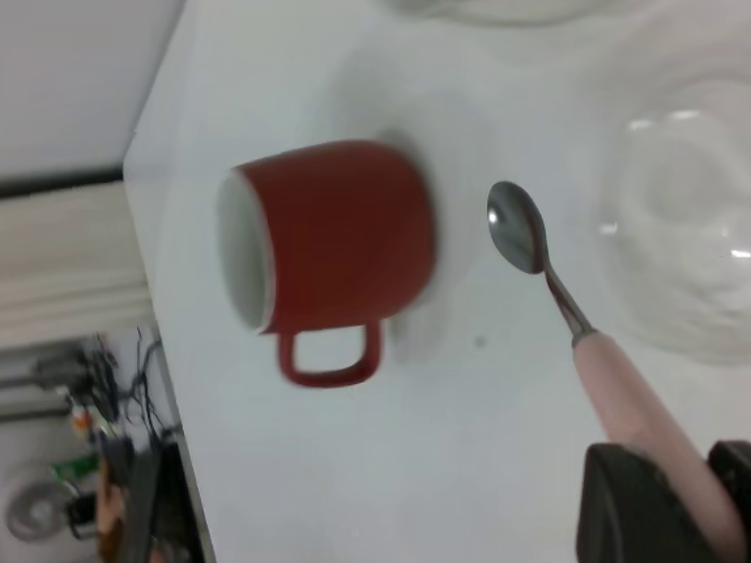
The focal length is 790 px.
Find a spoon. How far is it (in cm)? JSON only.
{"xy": [632, 414], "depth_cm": 12.7}
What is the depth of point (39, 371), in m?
2.13
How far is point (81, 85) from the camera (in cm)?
77.2
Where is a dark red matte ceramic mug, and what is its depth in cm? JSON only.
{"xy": [328, 233], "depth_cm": 34.9}
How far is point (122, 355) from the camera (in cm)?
170.4
